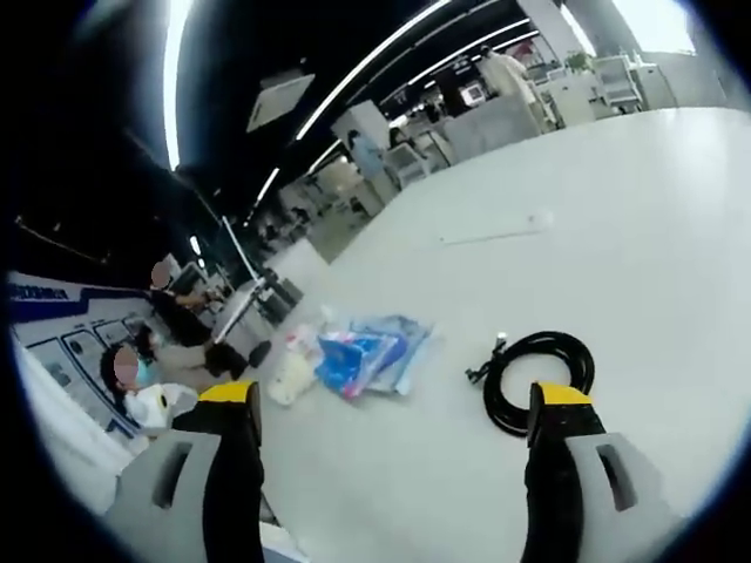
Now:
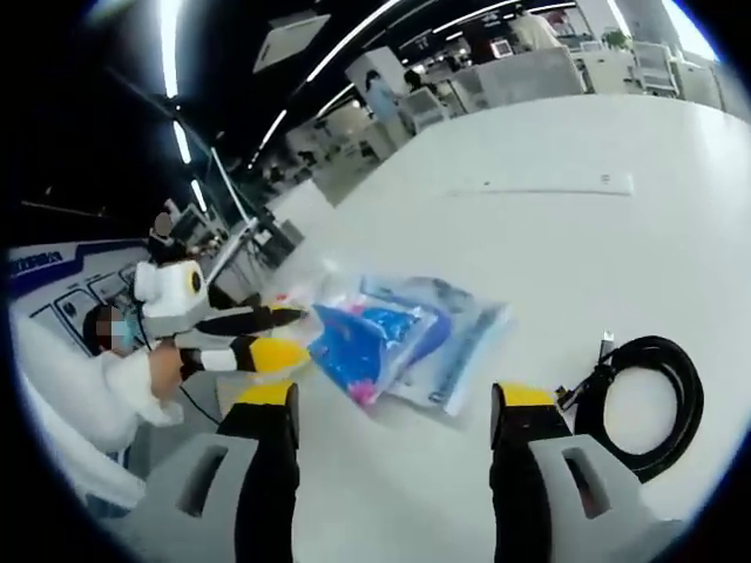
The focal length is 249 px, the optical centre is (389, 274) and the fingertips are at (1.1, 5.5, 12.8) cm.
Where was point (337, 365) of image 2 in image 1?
[333, 377]
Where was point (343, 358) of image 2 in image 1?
[337, 372]
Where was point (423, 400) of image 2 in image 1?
[386, 388]
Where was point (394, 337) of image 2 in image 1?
[368, 351]
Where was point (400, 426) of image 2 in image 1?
[371, 407]
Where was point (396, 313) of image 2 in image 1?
[372, 340]
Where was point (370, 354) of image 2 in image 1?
[355, 366]
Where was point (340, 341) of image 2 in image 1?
[336, 362]
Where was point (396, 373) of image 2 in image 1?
[371, 376]
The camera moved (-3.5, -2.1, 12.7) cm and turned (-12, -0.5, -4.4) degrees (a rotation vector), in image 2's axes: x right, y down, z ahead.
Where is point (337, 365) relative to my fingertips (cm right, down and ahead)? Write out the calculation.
Match in image 1: (333, 377)
Lens distortion: too large to triangulate
Estimated depth: about 24.0 cm
Right of the camera: about -5.4 cm
Down from the camera: about 9.4 cm
From the fingertips = (right, down, depth) - fingertips = (-5.4, 9.4, 24.0) - (1.1, 5.5, 12.8) = (-6.5, 3.9, 11.2) cm
Between the fingers? no
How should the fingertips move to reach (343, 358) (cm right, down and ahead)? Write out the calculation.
Match in image 1: (337, 372)
Lens distortion: too large to triangulate
Estimated depth: about 24.3 cm
Right of the camera: about -4.8 cm
Down from the camera: about 8.7 cm
From the fingertips = (right, down, depth) - fingertips = (-4.8, 8.7, 24.3) - (1.1, 5.5, 12.8) = (-5.9, 3.2, 11.5) cm
Between the fingers? no
